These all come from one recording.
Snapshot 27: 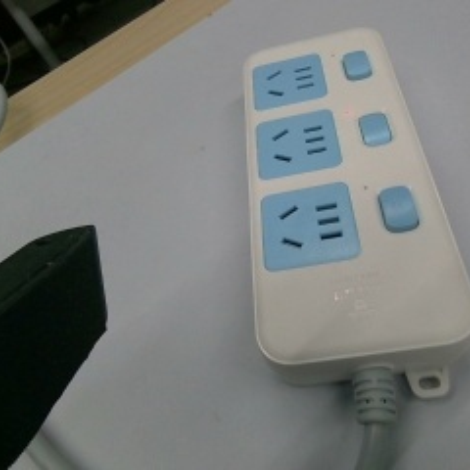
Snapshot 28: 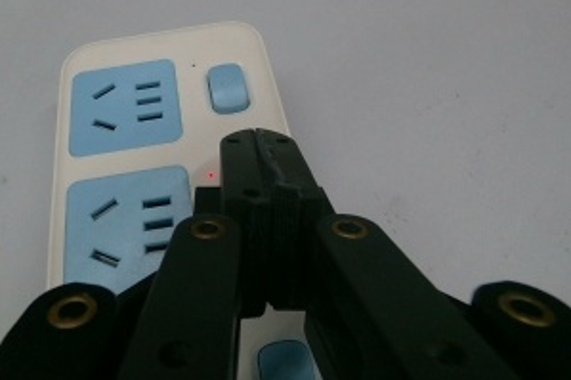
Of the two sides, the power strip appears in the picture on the left.
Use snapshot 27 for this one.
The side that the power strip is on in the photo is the right.
